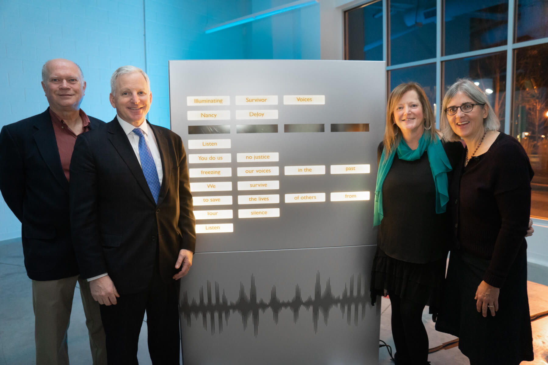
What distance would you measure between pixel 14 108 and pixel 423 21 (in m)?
6.20

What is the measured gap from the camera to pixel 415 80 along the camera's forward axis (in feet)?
18.4

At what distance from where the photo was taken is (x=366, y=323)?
80.8 inches

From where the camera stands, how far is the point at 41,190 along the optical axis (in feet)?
5.07

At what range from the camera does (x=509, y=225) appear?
1324 mm

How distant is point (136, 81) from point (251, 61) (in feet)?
2.03

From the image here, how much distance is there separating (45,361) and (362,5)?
6390 millimetres

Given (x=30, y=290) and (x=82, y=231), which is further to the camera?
(x=30, y=290)

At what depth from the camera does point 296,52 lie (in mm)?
6320

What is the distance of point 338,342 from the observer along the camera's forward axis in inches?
80.4

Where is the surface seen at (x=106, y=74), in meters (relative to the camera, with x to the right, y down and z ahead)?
(-2.66, -1.72, 5.37)

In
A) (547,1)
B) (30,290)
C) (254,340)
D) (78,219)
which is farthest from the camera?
(547,1)

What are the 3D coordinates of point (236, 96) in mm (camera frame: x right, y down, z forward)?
(-202, -458, 1803)

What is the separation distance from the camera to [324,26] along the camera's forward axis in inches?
238

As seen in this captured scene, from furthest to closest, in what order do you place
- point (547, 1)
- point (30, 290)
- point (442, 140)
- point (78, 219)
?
point (547, 1)
point (30, 290)
point (442, 140)
point (78, 219)

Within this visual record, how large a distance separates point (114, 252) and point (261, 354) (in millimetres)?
1097

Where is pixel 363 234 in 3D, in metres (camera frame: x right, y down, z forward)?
(0.53, 0.30, 1.99)

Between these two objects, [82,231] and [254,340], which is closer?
[82,231]

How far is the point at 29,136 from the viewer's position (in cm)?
157

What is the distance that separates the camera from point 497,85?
4609mm

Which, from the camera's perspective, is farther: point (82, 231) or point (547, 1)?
point (547, 1)

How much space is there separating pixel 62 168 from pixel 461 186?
5.87ft

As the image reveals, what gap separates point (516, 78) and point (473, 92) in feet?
12.6
